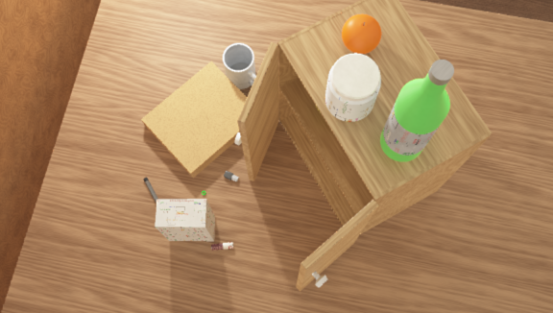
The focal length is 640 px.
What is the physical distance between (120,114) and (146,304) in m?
0.470

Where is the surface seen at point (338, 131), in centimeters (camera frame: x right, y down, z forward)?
(10.9, -4.5, 113.5)

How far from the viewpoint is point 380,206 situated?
122.9 cm

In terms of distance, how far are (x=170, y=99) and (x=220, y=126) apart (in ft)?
0.466

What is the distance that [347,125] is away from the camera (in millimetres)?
1138

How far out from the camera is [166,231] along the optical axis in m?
1.385

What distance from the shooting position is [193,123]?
60.69 inches

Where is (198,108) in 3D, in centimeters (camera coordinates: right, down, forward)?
(-19.0, -11.5, 155.2)

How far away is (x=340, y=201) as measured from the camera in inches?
59.90

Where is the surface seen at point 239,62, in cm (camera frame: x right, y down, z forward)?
(-9.4, -23.8, 162.8)

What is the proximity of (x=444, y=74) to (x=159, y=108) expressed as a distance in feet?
2.870

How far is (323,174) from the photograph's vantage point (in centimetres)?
154.1

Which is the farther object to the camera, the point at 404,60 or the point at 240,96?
the point at 240,96

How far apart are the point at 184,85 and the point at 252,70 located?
172 mm

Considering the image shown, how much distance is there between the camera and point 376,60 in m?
1.173

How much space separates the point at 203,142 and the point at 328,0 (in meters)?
0.513

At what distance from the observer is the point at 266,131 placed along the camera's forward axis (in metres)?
1.436

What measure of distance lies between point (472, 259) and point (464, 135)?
1.522 ft

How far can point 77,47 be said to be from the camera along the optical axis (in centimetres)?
181.7
